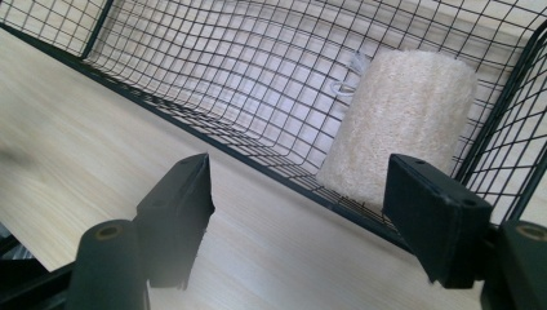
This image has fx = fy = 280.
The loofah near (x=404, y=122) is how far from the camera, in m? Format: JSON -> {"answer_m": 0.131}
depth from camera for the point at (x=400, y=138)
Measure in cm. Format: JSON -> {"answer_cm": 13.0}
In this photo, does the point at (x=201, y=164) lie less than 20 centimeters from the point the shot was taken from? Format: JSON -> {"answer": true}
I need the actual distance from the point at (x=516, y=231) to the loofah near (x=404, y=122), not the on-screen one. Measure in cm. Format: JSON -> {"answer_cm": 7.7}
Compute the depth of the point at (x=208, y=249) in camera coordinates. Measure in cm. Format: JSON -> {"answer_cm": 22.6}
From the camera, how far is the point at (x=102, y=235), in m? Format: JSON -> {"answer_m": 0.062}
